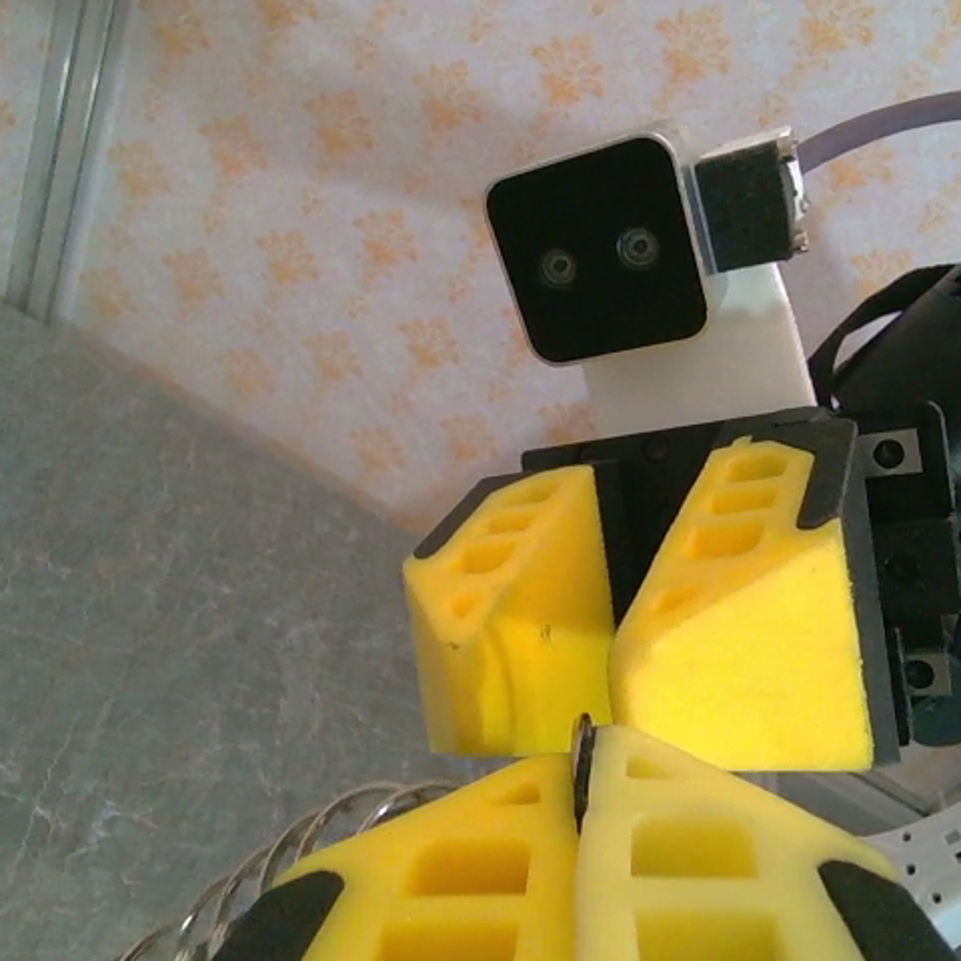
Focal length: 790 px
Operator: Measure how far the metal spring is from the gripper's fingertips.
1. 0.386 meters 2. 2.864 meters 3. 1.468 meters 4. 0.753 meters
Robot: 1. 0.386 meters
